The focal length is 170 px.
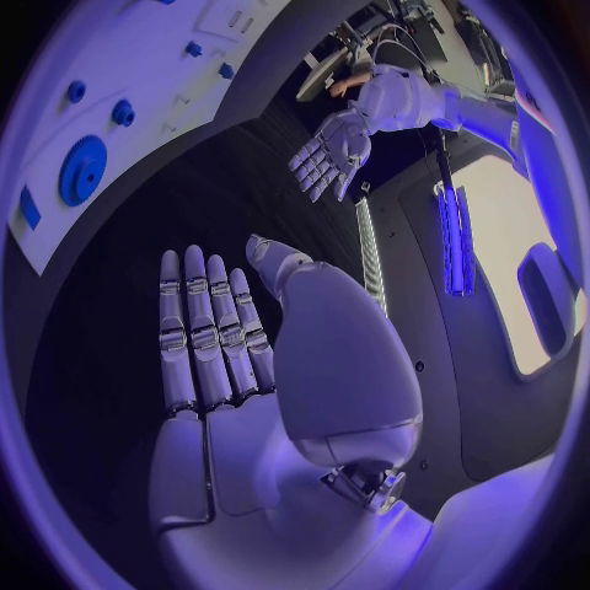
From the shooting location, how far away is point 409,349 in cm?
116.5

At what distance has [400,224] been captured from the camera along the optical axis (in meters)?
1.773

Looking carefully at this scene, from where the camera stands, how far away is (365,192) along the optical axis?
8.395 ft

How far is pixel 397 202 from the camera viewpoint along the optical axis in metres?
1.936
